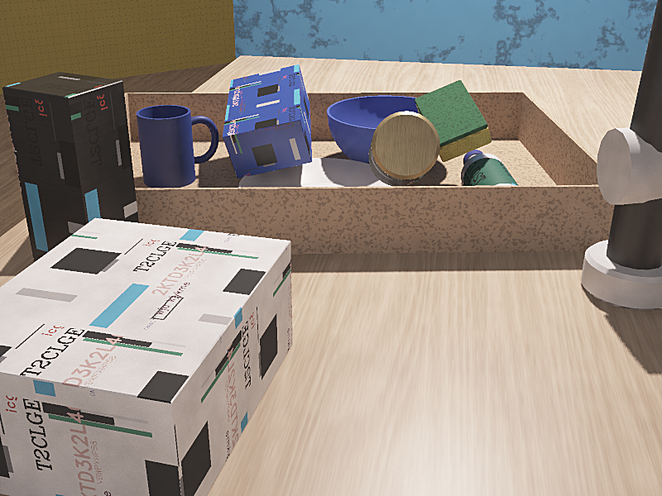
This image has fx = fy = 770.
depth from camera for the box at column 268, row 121 931 mm.
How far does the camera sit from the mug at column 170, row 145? I'd estimate 959 mm.
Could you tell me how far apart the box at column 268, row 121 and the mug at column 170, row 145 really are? roughly 130 mm
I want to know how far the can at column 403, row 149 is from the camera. 823 mm from the camera.
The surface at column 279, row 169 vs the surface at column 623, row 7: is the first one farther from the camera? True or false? false
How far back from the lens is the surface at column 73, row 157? 641 mm, roughly.
